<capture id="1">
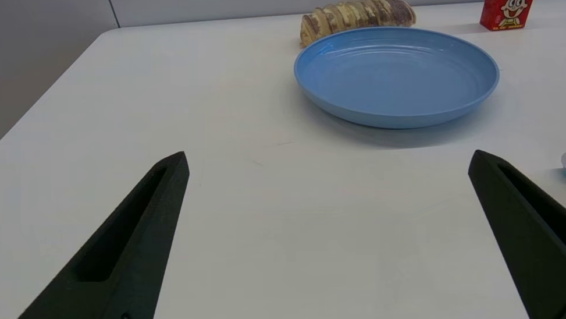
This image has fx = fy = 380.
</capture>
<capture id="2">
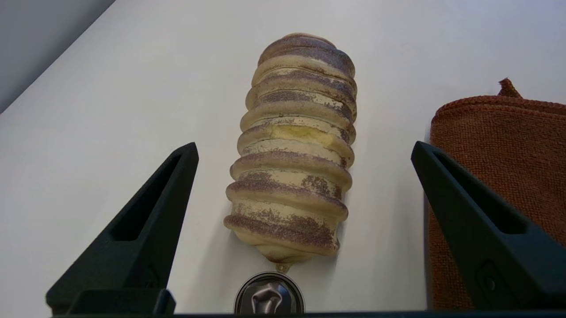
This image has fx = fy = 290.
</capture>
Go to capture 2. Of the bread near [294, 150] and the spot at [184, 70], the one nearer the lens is the bread near [294, 150].
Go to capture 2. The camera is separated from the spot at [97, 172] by 199 millimetres.
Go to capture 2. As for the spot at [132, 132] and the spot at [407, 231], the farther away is the spot at [132, 132].
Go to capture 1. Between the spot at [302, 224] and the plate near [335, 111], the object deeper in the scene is the plate near [335, 111].
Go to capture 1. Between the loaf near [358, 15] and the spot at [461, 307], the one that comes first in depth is the spot at [461, 307].
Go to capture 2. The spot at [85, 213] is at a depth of 184 millimetres.
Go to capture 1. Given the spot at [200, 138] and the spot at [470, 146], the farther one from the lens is the spot at [200, 138].
